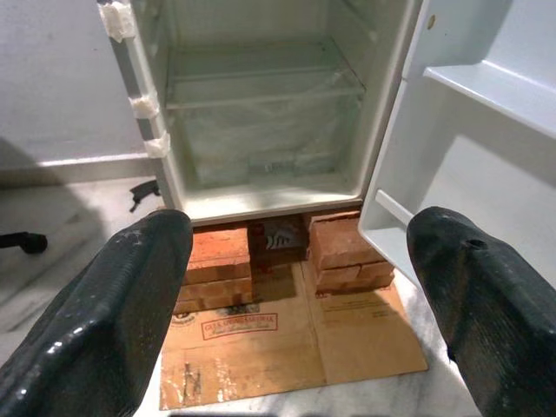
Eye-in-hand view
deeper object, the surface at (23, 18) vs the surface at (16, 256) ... The surface at (16, 256).
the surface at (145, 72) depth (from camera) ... 504 millimetres.
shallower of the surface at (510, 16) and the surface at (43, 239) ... The surface at (510, 16).
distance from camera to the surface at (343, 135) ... 772 millimetres.
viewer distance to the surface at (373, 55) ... 626 millimetres.
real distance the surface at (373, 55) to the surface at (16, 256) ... 1010 millimetres.
